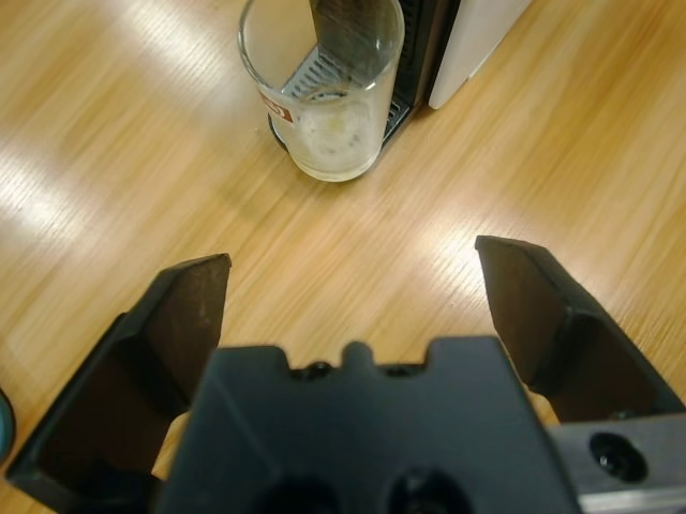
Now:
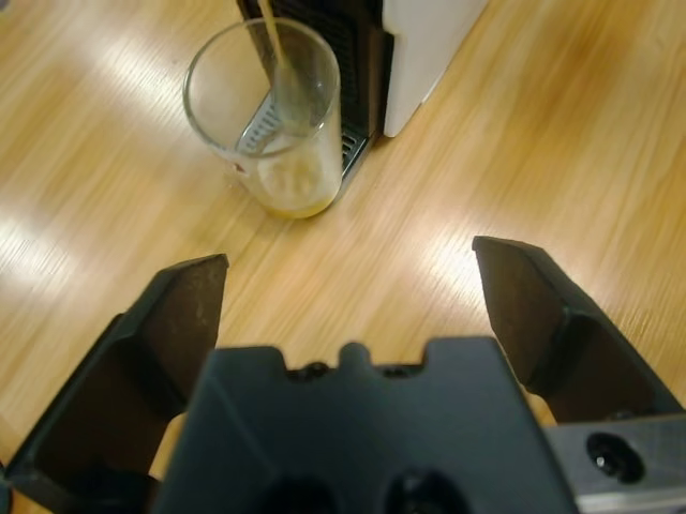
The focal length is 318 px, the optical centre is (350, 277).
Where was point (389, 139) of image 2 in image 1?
[432, 111]
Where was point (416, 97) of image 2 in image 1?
[466, 70]
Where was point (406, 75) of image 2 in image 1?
[464, 41]
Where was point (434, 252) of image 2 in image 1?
[464, 233]
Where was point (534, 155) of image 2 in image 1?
[578, 145]
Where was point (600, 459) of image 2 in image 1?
on the gripper
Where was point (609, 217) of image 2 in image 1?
[646, 218]
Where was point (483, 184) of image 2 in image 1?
[523, 169]
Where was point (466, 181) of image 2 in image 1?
[506, 164]
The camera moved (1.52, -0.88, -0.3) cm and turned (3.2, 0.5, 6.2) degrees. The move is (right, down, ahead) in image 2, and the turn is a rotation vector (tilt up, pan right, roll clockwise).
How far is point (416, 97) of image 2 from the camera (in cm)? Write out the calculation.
Match in image 1: (466, 70)
Lens distortion: small
With the camera's turn undone = (466, 70) rotated by (-3.2, -0.5, -6.2) degrees = (438, 84)
Shift in x = 438 − 416 = 22 px
Pixels from centre = 438 − 350 = 88 px
Depth = (focal length × move right − pixels from centre × move ahead) / shift = (318 × 1.52 − 88 × (-0.3)) / 22 = (483.36 − (-26.4)) / 22 = 509.76 / 22 = 23.2 cm
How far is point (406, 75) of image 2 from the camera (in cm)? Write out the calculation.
Match in image 1: (464, 41)
Lens distortion: small
With the camera's turn undone = (464, 41) rotated by (-3.2, -0.5, -6.2) degrees = (432, 58)
Shift in x = 432 − 406 = 26 px
Pixels from centre = 432 − 350 = 82 px
Depth = (focal length × move right − pixels from centre × move ahead) / shift = (318 × 1.52 − 82 × (-0.3)) / 26 = (483.36 − (-24.6)) / 26 = 507.96 / 26 = 19.5 cm
